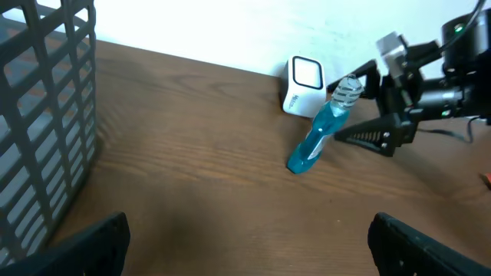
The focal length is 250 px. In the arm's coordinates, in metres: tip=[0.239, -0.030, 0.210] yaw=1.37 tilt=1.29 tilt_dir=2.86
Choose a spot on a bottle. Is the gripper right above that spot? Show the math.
Bottle: at (318, 131)
Spot straight below the gripper: below the picture
Gap right in the picture ≈ 0.141 m
Gap up in the picture ≈ 0.228 m
Picture right, in the arm's axes = (cos(yaw), sin(yaw)) = (cos(1.37), sin(1.37)) = (0.199, 0.980)
Picture up, in the arm's axes = (-sin(yaw), cos(yaw)) = (-0.980, 0.199)
Move = gap right × picture right + gap up × picture up = 0.141 × (0.199, 0.980) + 0.228 × (-0.980, 0.199) = (-0.195, 0.184) m
New position = tip + move = (0.239, -0.030) + (-0.195, 0.184) = (0.044, 0.154) m
Distance to move = √((-0.195)² + 0.184²) = 0.268 m
Lined up (within 0.02 m)? 0.268 ≥ 0.02, so no
